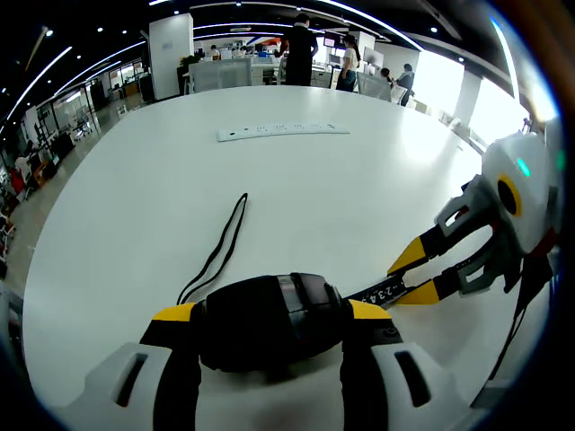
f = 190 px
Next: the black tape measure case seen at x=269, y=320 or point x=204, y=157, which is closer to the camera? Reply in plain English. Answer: Pretty sure it's the black tape measure case seen at x=269, y=320.
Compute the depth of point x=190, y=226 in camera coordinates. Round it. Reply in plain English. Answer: Approximately 8 inches.
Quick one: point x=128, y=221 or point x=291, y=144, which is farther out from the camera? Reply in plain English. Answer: Point x=291, y=144, by depth.
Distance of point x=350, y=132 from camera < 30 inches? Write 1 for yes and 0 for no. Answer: 1
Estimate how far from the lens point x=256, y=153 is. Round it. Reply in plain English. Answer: It's about 12 inches away.
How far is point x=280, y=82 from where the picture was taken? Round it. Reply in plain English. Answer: Around 96 inches.
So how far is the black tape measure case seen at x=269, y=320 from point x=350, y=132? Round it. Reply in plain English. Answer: Around 18 inches.
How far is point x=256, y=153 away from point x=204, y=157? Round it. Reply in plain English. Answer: Close to 3 inches.
